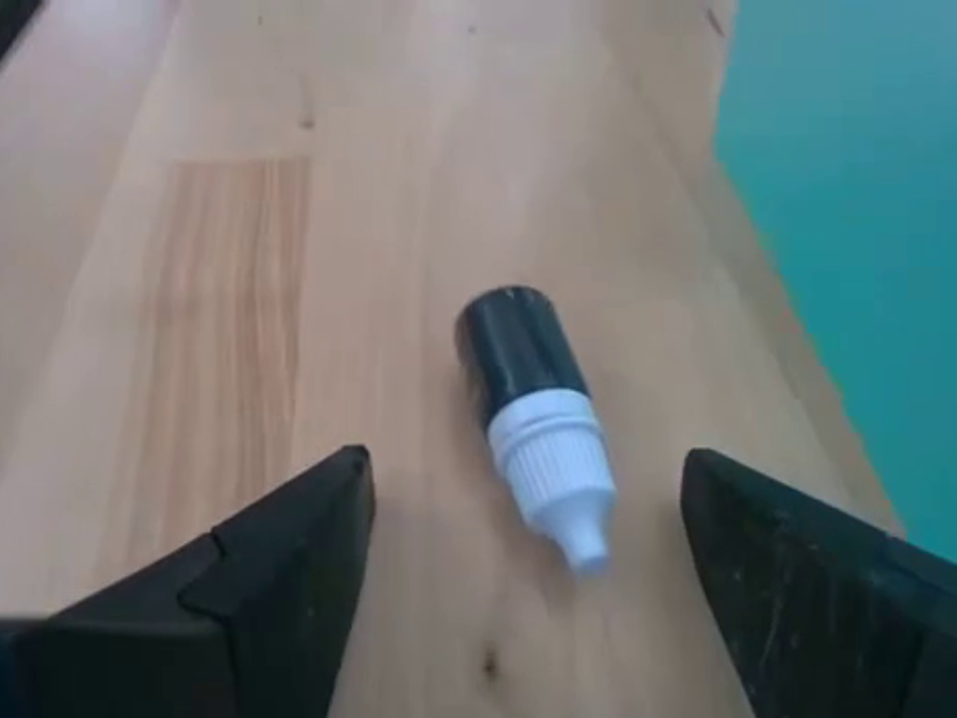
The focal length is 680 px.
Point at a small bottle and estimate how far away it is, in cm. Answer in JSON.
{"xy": [531, 394], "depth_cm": 9.8}
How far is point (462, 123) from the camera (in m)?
0.176
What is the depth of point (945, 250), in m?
0.089
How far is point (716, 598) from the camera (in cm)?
9.8
